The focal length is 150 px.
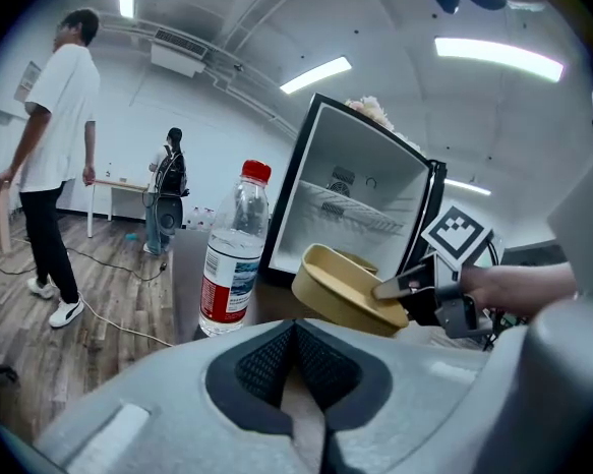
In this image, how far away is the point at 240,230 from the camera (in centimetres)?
15.1

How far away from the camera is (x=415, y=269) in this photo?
0.173 metres

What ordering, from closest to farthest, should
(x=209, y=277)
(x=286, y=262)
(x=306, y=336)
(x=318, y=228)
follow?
(x=306, y=336) < (x=209, y=277) < (x=286, y=262) < (x=318, y=228)

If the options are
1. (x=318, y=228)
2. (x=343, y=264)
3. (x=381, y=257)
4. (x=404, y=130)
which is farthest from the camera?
(x=404, y=130)

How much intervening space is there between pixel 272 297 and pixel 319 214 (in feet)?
1.195

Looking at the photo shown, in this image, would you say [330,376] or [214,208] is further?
[214,208]

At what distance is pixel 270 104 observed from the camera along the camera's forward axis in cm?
272.7

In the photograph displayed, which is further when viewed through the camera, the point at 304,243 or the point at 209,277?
the point at 304,243

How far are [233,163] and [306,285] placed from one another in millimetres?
3517

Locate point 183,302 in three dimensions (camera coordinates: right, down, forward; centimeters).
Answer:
(-18.9, 10.8, 21.0)

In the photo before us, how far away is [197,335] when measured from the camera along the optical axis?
16.5 centimetres

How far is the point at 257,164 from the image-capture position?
0.154 m

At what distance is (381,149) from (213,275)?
52.1cm

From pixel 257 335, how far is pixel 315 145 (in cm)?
57.2

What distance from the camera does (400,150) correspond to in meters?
0.365

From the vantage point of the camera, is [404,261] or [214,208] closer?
[404,261]

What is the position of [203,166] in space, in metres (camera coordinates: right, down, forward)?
(-1.800, -1.400, 2.614)

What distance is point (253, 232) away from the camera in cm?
16.0

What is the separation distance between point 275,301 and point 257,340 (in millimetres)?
255

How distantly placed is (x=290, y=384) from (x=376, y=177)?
686 millimetres

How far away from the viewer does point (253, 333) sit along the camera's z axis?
82mm

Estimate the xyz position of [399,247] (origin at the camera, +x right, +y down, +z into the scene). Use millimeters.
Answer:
(326, 32, 436)

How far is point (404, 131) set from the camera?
2.900m
